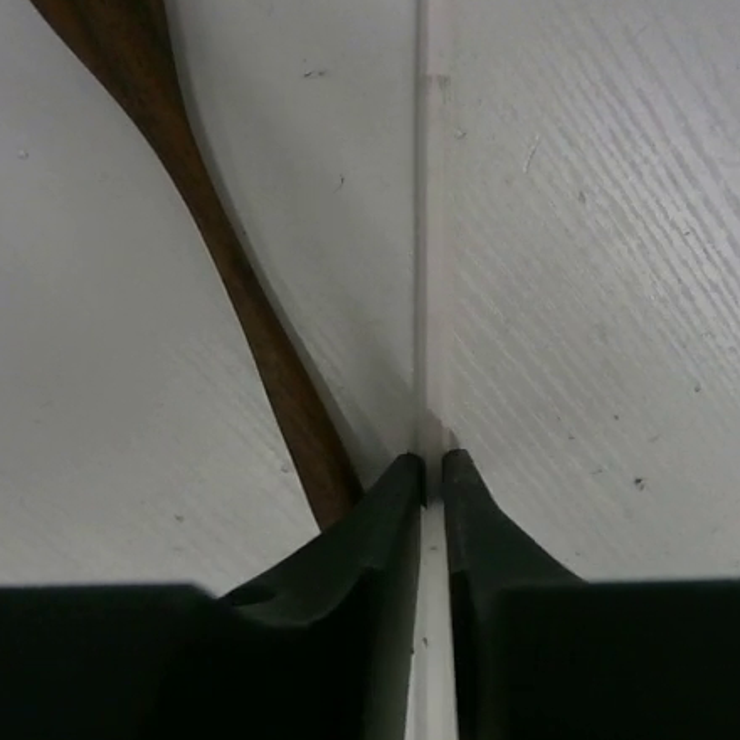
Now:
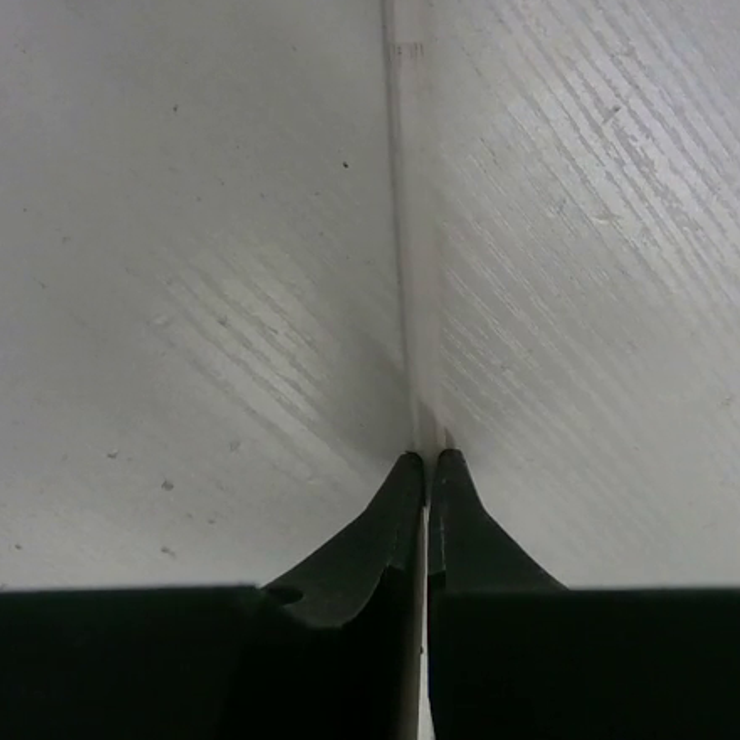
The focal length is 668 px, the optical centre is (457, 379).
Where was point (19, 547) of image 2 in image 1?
[709, 369]
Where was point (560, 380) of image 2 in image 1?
out of view
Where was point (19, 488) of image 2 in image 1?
out of view
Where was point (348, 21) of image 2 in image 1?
out of view
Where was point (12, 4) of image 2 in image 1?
out of view
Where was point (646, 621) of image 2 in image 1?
on the gripper
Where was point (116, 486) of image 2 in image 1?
out of view
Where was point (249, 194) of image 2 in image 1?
out of view
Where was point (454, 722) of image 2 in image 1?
on the gripper
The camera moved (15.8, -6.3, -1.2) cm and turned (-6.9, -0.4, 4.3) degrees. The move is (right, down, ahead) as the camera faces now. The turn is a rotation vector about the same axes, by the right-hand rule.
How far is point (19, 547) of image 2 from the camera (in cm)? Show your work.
Match in image 1: (709, 369)
Lens distortion: small
With the camera's turn undone = (709, 369) rotated by (6.9, 0.4, -4.3) degrees = (713, 269)
Parallax in x = 713 - 19 = 694 px
Pixels from centre = 713 - 457 = 256 px
Depth = (focal length · move right - pixels from centre · move ahead) / parallax = (668 · 15.8 - 256 · (-1.2)) / 694 = (10554.4 - (-307.2)) / 694 = 10861.6 / 694 = 15.7 cm
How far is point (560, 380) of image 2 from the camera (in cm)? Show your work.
Match in image 1: out of view, so can't triangulate
Depth ≈ 14.3 cm
